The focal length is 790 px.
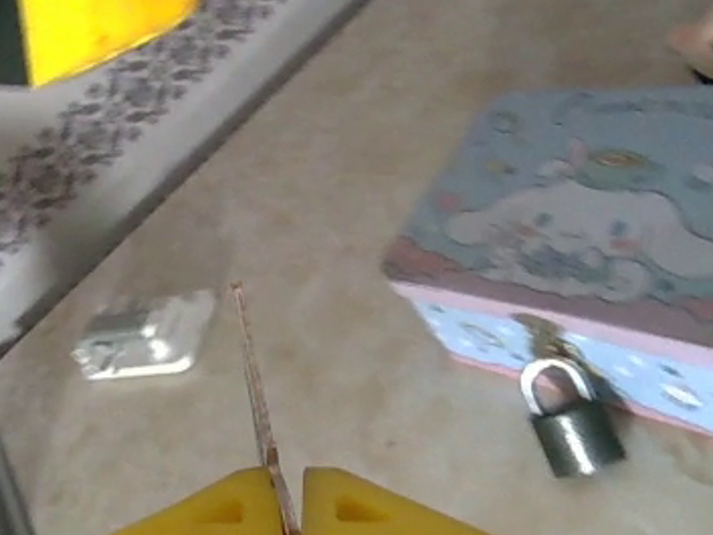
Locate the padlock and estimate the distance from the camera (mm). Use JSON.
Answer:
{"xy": [574, 429], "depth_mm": 344}

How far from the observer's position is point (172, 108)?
0.753m

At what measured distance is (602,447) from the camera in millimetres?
343

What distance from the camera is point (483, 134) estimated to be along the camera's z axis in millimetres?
414

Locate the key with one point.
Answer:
(255, 388)

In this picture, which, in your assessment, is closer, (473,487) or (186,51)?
(473,487)

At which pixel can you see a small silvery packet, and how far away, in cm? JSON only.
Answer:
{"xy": [138, 334], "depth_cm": 54.5}

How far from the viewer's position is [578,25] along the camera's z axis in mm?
563

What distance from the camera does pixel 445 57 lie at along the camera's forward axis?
0.624m

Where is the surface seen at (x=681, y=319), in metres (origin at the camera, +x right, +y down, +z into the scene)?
(0.114, 0.018, 0.291)

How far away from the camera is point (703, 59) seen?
385mm

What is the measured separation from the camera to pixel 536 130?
0.394 meters

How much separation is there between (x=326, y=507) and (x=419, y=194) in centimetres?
45.7

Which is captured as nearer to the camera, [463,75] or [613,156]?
[613,156]

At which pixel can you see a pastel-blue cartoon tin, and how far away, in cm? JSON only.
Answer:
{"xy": [643, 237], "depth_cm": 32.3}

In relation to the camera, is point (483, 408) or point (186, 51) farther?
point (186, 51)

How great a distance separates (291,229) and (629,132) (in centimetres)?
27.8

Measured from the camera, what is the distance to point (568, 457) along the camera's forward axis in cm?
34.6

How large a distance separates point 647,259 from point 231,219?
0.382 metres

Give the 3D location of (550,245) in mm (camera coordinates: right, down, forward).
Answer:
(82, -10, 345)

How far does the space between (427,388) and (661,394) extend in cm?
12.6
